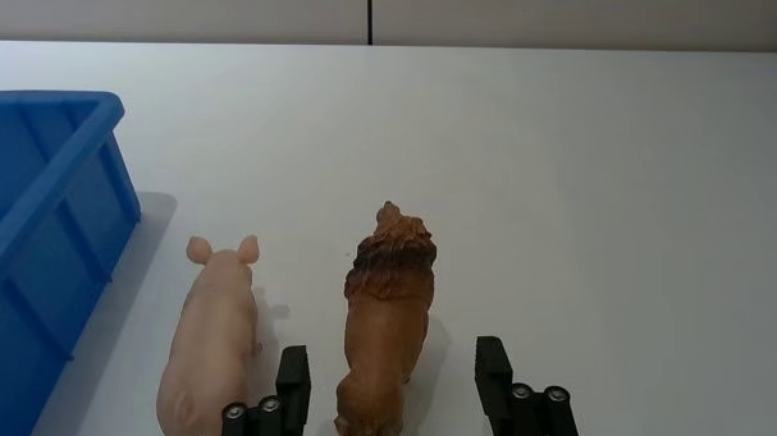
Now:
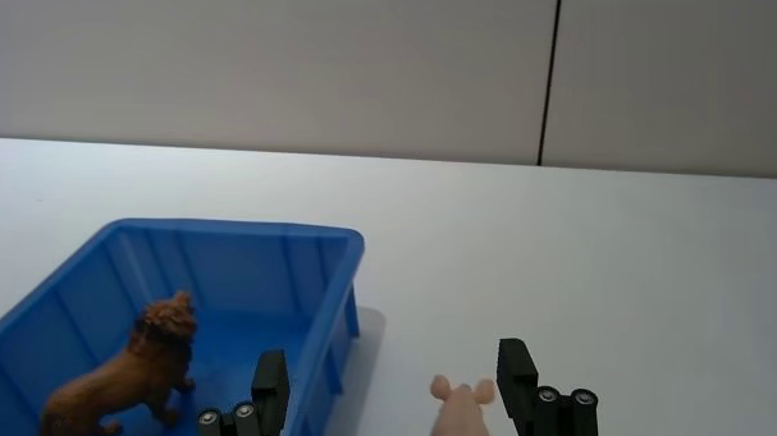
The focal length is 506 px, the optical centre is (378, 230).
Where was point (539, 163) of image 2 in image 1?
[370, 42]
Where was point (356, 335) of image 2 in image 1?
[137, 221]
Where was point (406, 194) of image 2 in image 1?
[218, 77]
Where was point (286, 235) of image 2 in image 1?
[21, 103]
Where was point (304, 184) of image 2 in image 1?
[98, 72]
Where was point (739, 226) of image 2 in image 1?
[554, 93]
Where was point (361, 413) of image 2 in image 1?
[134, 301]
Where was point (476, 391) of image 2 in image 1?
[240, 250]
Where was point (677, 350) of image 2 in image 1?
[483, 207]
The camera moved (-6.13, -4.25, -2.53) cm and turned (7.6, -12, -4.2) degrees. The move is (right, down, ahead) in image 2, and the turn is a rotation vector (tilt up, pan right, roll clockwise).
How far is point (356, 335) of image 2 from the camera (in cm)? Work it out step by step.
Same point in image 1: (137, 221)
Lens distortion: small
With the camera's turn undone = (137, 221) rotated by (-7.6, 12, 4.2) degrees = (255, 274)
Shift in x = 255 − 356 = -101 px
Pixels from centre = 255 − 378 = -123 px
Depth = (focal length × move right − pixels from centre × move ahead) / shift = (506 × (-6.13) − (-123) × (-2.53)) / (-101) = (-3101.78 − 311.19) / (-101) = -3412.97 / (-101) = 33.8 cm
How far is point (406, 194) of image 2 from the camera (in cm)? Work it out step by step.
Same point in image 1: (218, 77)
Lens distortion: small
With the camera's turn undone = (218, 77) rotated by (-7.6, 12, 4.2) degrees = (340, 146)
Shift in x = 340 − 406 = -66 px
Pixels from centre = 340 − 378 = -38 px
Depth = (focal length × move right − pixels from centre × move ahead) / shift = (506 × (-6.13) − (-38) × (-2.53)) / (-66) = (-3101.78 − 96.14) / (-66) = -3197.92 / (-66) = 48.5 cm
